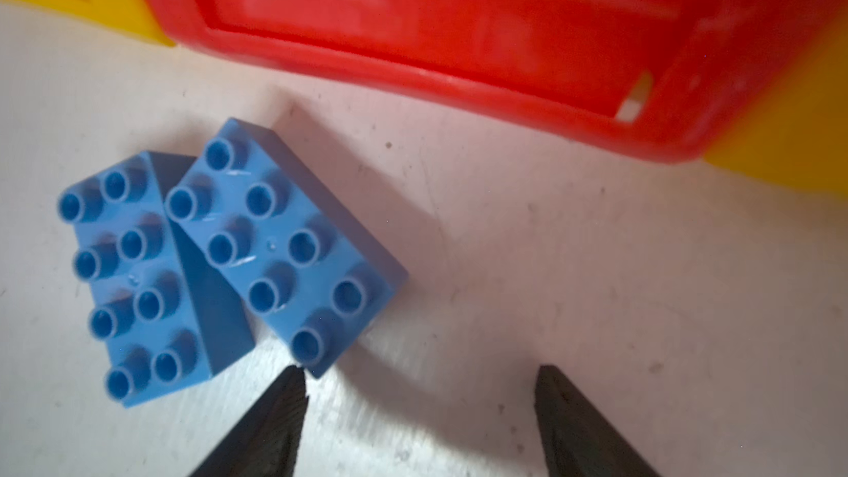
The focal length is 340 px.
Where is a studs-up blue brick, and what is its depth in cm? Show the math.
Pixel: (167, 317)
Opposite edges: (114, 166), (186, 385)
Size in pixels = √((186 − 114)² + (385 − 166)²) = 231 px
Actual size ≈ 6.2 cm
Distance from the camera = focal length × actual size / size in pixels = 340 × 6.2 / 231 = 9.1 cm
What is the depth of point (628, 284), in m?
0.097
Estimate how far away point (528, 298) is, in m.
0.101
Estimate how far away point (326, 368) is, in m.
0.089
